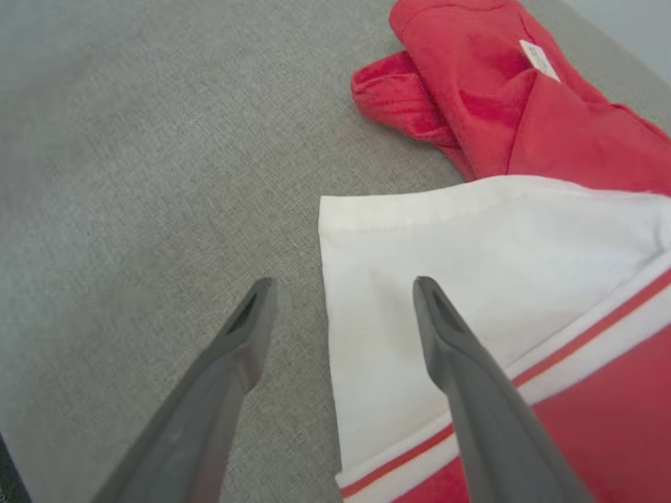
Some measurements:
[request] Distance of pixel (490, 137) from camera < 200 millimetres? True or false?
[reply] True
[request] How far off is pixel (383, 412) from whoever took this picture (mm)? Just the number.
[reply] 138
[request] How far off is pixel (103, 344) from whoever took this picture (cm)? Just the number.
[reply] 15.5
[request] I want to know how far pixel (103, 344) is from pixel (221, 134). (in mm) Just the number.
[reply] 113
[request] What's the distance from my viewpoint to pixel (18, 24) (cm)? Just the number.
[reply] 22.0
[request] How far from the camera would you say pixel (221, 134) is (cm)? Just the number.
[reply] 17.9
